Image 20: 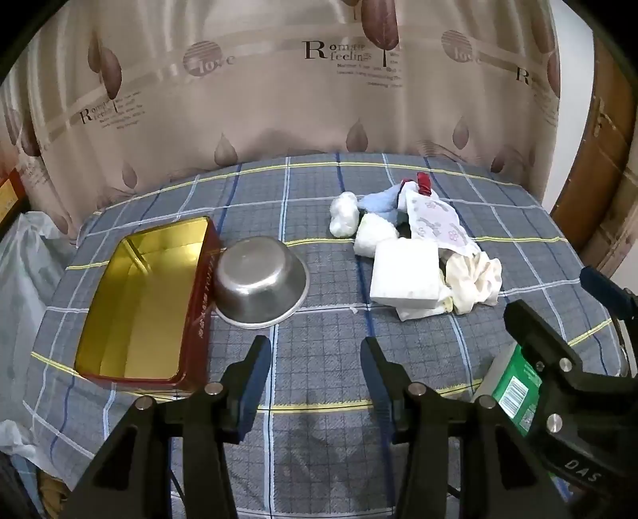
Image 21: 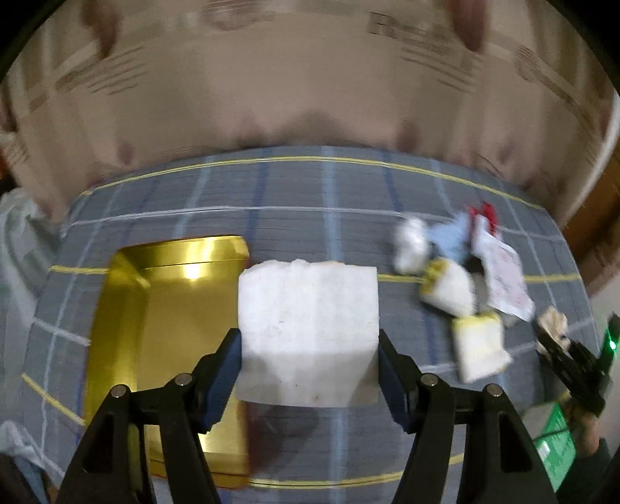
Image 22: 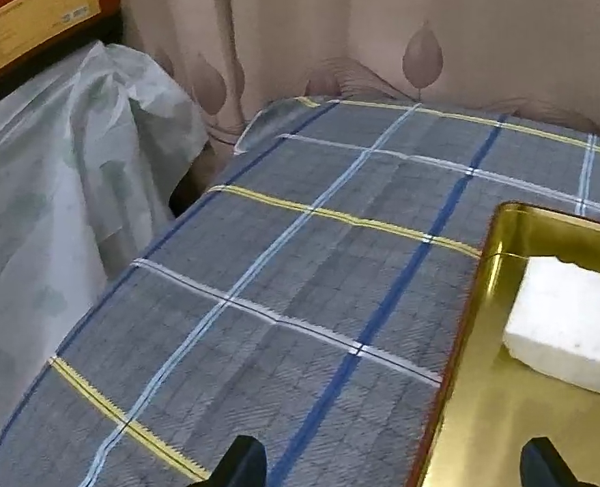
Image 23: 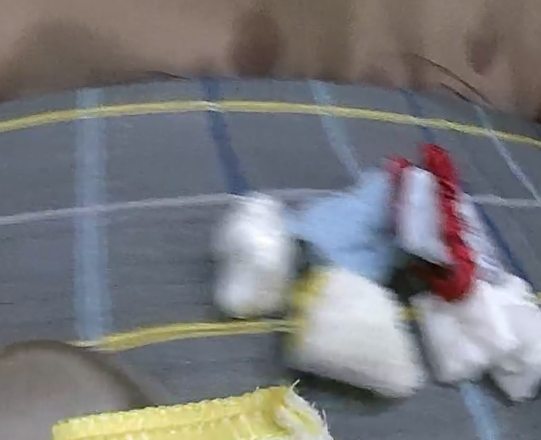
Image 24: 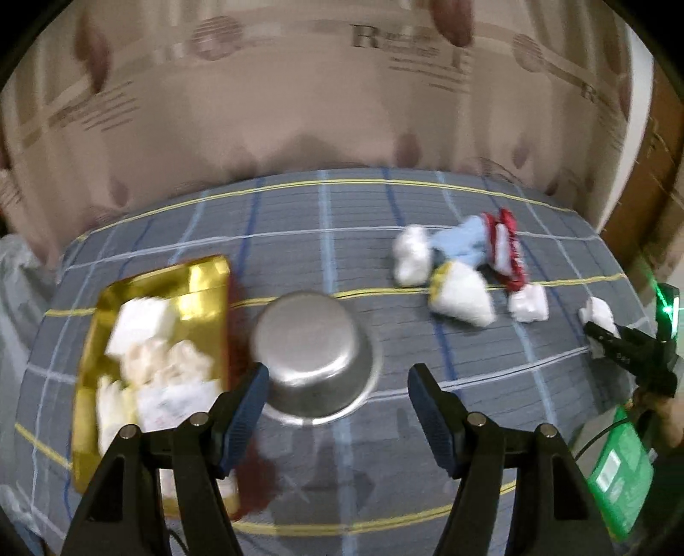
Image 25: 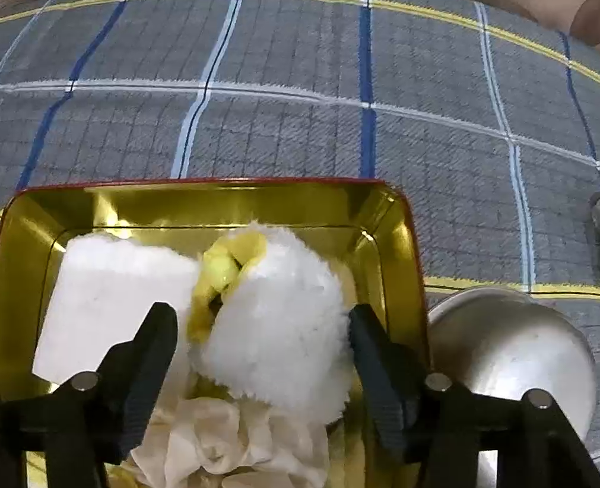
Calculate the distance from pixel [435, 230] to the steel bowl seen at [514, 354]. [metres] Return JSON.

{"answer_m": 0.082}

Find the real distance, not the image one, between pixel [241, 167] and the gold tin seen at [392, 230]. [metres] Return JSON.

{"answer_m": 0.088}

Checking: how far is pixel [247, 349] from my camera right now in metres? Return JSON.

{"answer_m": 0.114}

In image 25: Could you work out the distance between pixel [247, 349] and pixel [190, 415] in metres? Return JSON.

{"answer_m": 0.031}

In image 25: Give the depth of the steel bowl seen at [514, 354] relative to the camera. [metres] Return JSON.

{"answer_m": 0.125}

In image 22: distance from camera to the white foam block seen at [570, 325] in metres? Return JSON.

{"answer_m": 0.185}

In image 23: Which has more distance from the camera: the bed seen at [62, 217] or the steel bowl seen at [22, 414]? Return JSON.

{"answer": "bed"}

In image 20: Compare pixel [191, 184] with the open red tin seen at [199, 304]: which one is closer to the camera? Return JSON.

{"answer": "open red tin seen at [199, 304]"}

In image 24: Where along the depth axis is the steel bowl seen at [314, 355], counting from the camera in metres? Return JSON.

{"answer_m": 0.185}

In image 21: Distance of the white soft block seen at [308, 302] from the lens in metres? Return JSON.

{"answer_m": 0.109}

